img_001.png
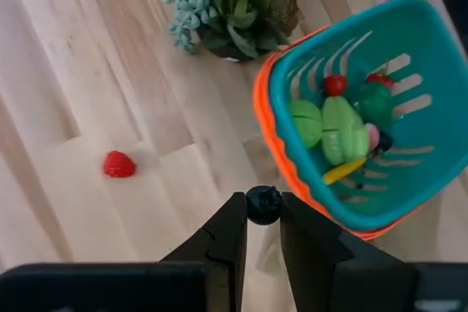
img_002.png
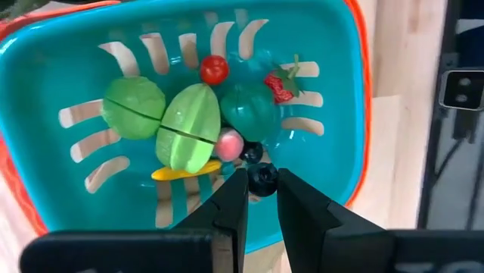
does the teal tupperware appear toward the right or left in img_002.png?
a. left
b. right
a. left
